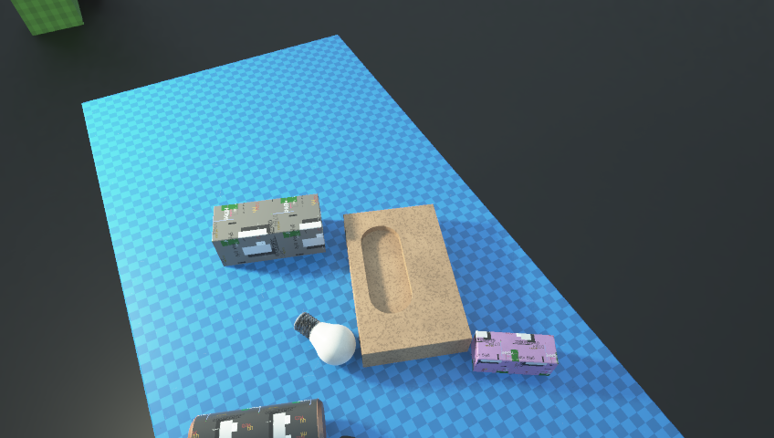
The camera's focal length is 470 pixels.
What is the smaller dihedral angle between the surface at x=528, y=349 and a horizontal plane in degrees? 0
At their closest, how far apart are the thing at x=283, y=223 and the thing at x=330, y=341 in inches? 4
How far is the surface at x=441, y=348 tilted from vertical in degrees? 0
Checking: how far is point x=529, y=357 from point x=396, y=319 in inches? 6
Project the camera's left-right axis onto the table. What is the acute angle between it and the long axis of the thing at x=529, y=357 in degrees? 3
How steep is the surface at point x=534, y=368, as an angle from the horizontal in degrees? 90
